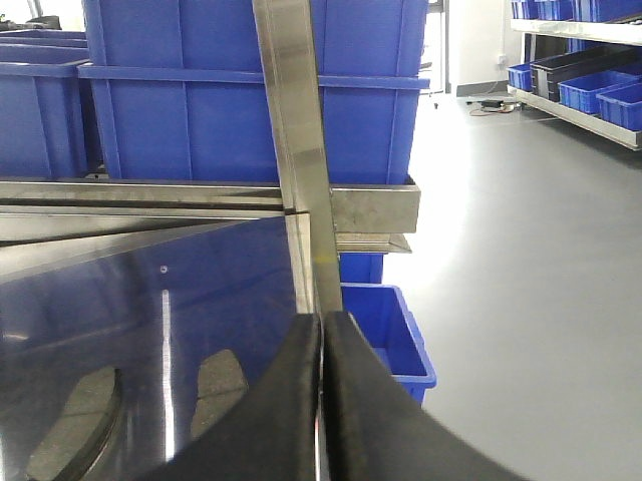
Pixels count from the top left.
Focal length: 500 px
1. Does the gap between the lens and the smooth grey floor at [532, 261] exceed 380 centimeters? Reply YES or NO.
NO.
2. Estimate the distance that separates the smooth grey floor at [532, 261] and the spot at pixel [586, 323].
58.8 centimeters.
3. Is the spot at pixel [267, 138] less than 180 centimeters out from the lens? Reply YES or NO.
YES.
